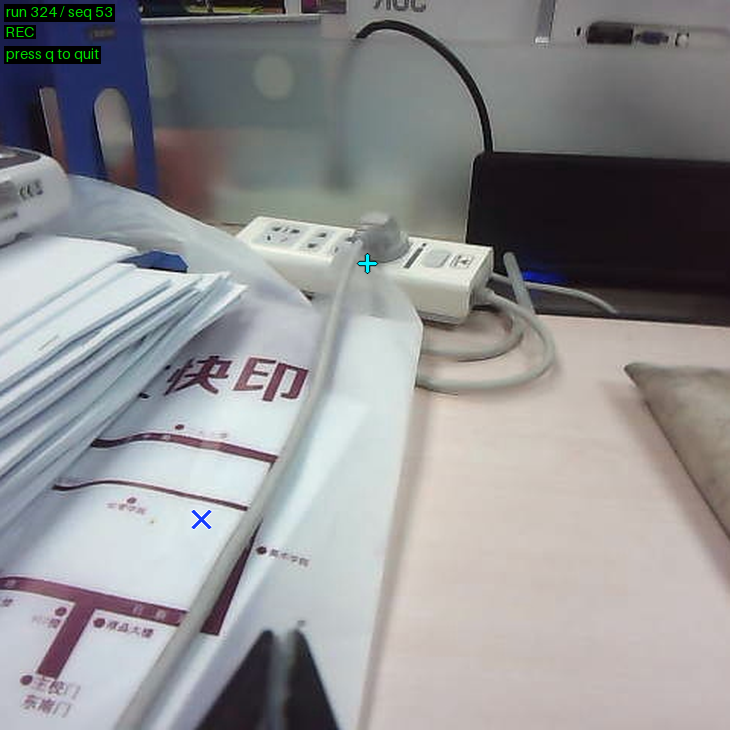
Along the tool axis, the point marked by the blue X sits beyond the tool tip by 14.5 centimetres.
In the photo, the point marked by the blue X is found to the left of the gripper.
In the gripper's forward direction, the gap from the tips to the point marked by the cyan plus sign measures 37.7 centimetres.
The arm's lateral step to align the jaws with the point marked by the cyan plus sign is 1.8 centimetres to the right.
